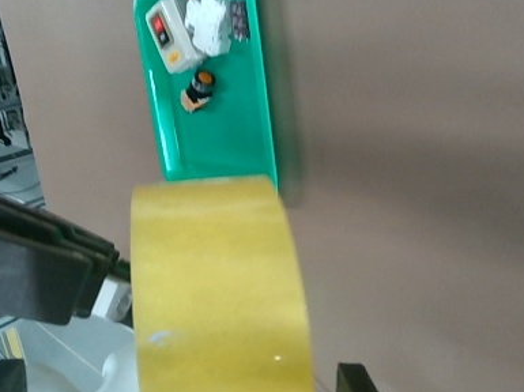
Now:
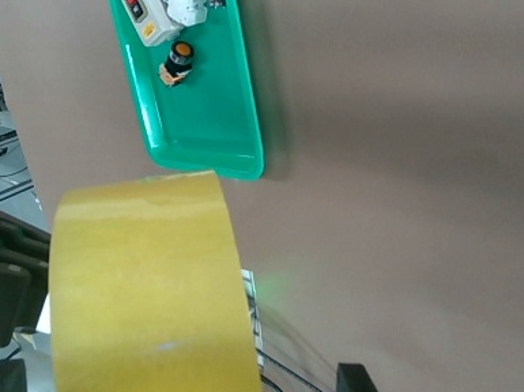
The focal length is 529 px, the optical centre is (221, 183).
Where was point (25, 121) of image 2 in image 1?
[43, 139]
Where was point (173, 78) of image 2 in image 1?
[193, 104]
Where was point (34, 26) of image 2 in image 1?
[60, 49]
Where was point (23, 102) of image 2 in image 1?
[43, 121]
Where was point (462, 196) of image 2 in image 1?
[469, 230]
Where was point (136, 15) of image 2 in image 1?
[162, 43]
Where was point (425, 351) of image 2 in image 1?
[428, 384]
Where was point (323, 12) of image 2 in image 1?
[342, 49]
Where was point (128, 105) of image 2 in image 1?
[147, 128]
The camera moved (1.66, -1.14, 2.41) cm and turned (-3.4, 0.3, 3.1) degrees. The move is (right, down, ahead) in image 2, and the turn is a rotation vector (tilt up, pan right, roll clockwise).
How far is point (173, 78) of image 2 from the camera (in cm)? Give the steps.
Same point in image 1: (193, 104)
Lens distortion: small
Without the rotation = (193, 104) rotated by (3.4, -0.3, -3.1) degrees = (185, 73)
Parallax in x = 185 - 173 = 12 px
Pixels from centre = 185 - 221 = -36 px
Depth = (focal length · move right - pixels from centre · move ahead) / parallax = (529 · 1.66 - (-36) · 2.41) / 12 = (878.14 - (-86.76)) / 12 = 964.9 / 12 = 80.4 cm
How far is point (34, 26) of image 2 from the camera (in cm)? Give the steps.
Same point in image 1: (60, 49)
Lens distortion: small
Without the rotation = (60, 49) rotated by (3.4, -0.3, -3.1) degrees = (46, 24)
Parallax in x = 46 - 34 = 12 px
Pixels from centre = 46 - 221 = -175 px
Depth = (focal length · move right - pixels from centre · move ahead) / parallax = (529 · 1.66 - (-175) · 2.41) / 12 = (878.14 - (-421.75)) / 12 = 1299.89 / 12 = 108.3 cm
